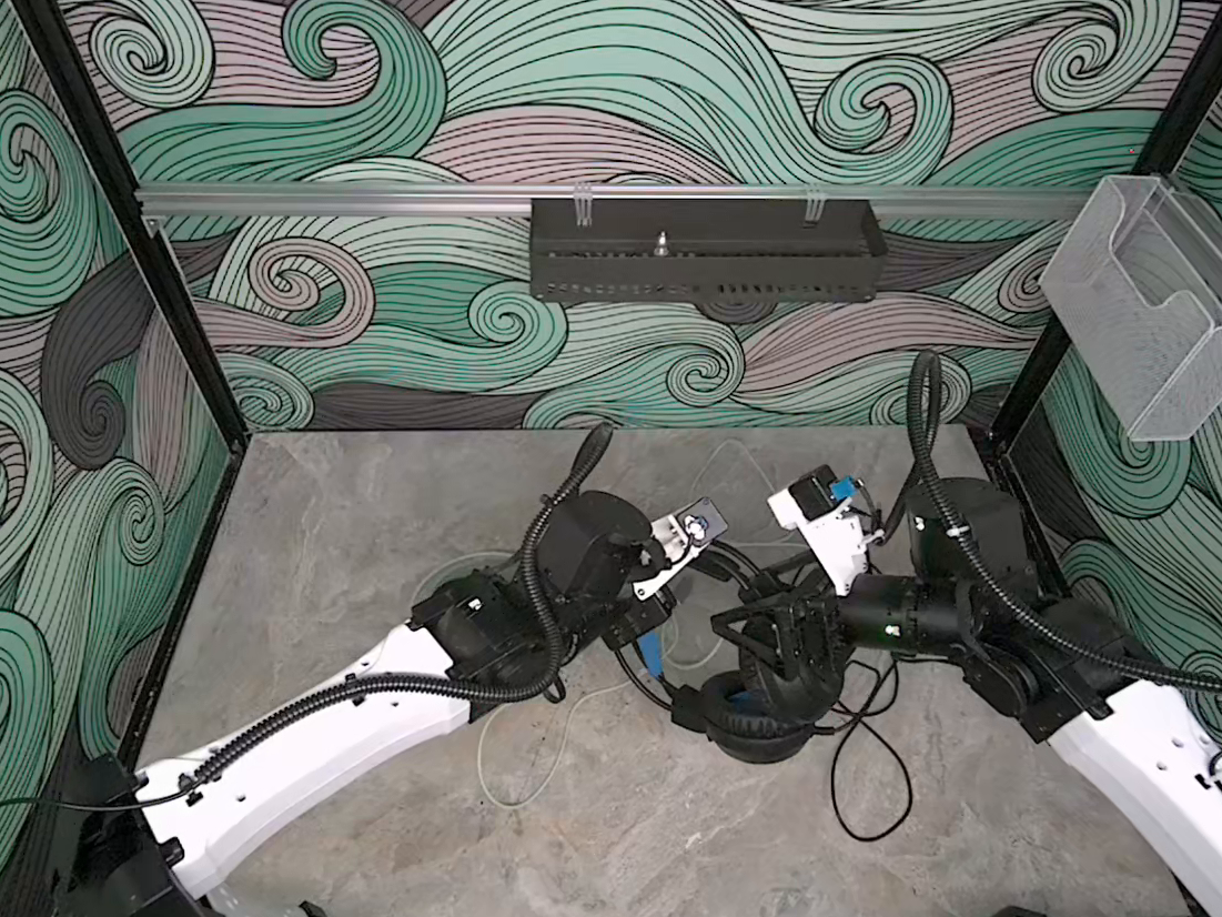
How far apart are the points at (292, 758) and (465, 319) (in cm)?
80.6
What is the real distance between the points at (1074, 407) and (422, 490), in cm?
93.2
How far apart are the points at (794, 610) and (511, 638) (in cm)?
21.9
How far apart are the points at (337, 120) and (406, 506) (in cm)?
50.7
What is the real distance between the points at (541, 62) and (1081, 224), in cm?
65.9
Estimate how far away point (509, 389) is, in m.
1.227
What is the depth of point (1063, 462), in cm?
115.2
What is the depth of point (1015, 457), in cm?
129.4
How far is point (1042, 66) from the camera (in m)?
0.882
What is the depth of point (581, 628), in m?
0.565
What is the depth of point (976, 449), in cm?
124.3
